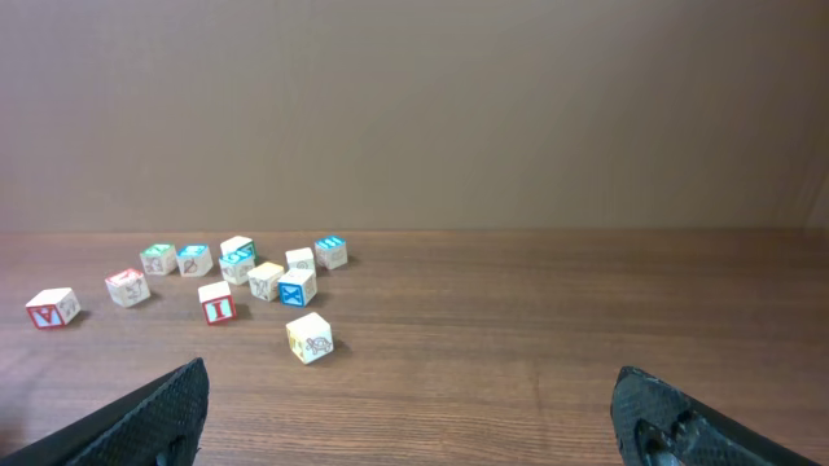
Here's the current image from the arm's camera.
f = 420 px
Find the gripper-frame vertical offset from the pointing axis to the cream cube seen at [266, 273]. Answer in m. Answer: down by 0.17
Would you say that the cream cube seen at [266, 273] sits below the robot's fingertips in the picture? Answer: no
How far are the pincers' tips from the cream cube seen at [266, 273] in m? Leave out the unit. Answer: 0.41
